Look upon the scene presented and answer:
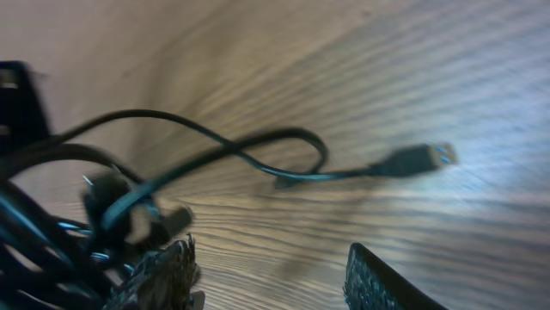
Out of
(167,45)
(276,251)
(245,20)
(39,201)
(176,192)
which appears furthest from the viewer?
(39,201)

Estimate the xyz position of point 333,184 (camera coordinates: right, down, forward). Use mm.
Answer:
(45, 23, 205)

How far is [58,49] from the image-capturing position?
0.708 meters

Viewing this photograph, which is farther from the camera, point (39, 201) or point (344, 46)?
point (39, 201)

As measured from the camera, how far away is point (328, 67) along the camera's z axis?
21.6 centimetres

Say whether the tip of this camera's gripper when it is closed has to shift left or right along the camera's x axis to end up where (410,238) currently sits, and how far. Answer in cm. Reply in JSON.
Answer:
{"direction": "right", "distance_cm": 8.5}

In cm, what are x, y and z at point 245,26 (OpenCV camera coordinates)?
(-2.8, -12.9, 28.2)

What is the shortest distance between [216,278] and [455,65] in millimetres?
266

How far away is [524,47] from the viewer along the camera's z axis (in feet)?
0.469

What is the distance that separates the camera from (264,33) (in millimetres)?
264

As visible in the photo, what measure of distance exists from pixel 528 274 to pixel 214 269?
24.1cm

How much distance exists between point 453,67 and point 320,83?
90mm

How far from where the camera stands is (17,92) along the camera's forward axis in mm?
196

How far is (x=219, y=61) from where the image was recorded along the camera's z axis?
304 mm

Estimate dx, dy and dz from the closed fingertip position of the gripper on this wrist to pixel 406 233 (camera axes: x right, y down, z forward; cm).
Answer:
(8.3, 1.5, 7.6)

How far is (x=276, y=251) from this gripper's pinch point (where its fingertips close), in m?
0.147

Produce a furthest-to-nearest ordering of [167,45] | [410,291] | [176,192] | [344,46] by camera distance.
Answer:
1. [167,45]
2. [176,192]
3. [344,46]
4. [410,291]

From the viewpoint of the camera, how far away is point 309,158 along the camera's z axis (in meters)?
0.220

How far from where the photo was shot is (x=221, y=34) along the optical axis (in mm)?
306

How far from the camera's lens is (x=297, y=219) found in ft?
0.730

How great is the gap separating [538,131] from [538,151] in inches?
0.40

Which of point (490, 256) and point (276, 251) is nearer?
point (490, 256)

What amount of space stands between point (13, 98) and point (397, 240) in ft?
0.910

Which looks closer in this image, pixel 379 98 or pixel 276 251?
pixel 379 98

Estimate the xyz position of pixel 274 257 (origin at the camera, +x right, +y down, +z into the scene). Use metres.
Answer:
(0.002, 0.087, 0.234)

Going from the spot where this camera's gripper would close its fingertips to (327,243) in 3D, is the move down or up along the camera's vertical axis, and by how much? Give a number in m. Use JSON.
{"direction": "down", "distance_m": 0.031}

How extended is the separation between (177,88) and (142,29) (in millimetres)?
163
